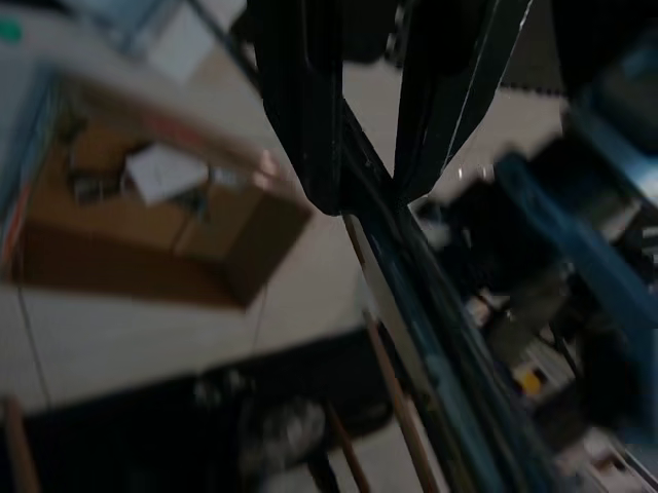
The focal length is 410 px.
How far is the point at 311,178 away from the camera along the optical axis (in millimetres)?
85

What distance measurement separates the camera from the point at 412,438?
3.543ft

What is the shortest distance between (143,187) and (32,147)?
155mm

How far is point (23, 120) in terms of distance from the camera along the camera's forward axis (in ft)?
1.854

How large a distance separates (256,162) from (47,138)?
33.8cm

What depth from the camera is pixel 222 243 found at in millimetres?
854

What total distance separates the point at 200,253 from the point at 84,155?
0.968 feet

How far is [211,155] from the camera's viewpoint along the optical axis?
2.016ft

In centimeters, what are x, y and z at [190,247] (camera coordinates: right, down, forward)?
(-27.3, -0.7, 82.3)

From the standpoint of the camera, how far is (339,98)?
0.227 ft

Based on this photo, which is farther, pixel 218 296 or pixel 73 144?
pixel 218 296

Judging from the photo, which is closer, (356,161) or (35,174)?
(356,161)

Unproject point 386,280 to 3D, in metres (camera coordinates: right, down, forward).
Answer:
(0.012, 0.006, 0.084)

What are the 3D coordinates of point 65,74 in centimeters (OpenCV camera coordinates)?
(-35.0, -23.6, 54.8)

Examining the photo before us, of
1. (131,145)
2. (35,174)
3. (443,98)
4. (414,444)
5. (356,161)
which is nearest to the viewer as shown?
(443,98)

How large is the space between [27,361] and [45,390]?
0.339 ft

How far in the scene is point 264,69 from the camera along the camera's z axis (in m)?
0.070

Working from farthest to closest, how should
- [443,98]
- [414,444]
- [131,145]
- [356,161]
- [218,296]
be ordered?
[414,444] → [218,296] → [131,145] → [356,161] → [443,98]

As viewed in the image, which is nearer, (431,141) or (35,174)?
(431,141)

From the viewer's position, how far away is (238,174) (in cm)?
61.7

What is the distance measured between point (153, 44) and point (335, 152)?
0.593 m

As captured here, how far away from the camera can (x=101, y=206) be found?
677 millimetres
